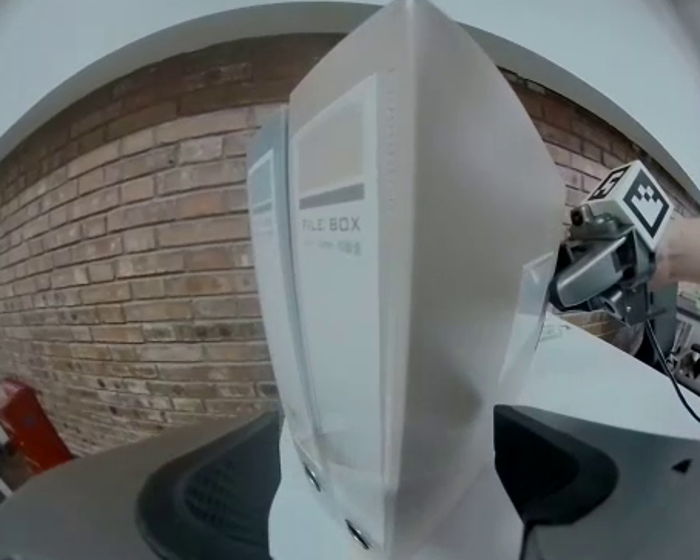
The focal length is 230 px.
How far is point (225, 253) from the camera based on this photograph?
1.669ft

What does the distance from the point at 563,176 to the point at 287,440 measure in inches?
35.97

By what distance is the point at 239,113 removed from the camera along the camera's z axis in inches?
17.43

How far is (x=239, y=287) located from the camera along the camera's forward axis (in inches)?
20.75

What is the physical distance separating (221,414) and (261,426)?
2.422 feet

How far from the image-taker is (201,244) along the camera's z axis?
0.502 meters

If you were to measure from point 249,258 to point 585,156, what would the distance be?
1.014 m

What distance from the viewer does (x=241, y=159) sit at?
46.7 centimetres

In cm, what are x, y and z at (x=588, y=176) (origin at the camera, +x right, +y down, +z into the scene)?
(74.0, -35.8, 48.3)

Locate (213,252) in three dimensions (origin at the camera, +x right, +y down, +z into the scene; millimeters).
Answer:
(-310, -65, 507)

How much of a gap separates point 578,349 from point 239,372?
84.5cm

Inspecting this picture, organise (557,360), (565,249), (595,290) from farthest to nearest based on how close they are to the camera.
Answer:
1. (557,360)
2. (565,249)
3. (595,290)

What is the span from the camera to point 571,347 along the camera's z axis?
37.3 cm

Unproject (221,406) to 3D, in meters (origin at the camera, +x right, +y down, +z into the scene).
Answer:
(-0.388, 0.358, 0.600)

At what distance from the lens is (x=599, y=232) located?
0.153 meters

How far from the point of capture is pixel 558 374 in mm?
285

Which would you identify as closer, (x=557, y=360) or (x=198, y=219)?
(x=557, y=360)

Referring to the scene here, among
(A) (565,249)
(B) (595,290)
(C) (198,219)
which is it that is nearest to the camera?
(B) (595,290)

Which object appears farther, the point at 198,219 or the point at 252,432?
the point at 198,219

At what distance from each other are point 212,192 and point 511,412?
0.601m

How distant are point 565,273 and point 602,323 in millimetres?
983

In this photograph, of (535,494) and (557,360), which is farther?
(557,360)

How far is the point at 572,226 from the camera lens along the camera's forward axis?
0.639 ft
